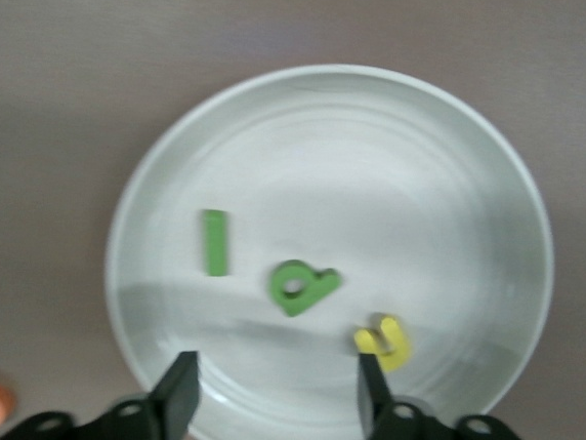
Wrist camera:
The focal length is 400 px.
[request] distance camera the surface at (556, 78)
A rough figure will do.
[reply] I'd estimate 18 cm.
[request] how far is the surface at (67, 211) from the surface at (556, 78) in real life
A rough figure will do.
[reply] Roughly 24 cm.
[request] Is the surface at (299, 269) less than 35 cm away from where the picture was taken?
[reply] Yes.
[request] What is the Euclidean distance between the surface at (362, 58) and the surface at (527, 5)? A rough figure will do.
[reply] Somewhere around 7 cm.
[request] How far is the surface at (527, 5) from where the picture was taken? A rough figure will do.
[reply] 17 cm, roughly.
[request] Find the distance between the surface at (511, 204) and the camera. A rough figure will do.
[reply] The camera is 17 cm from the surface at (511, 204).
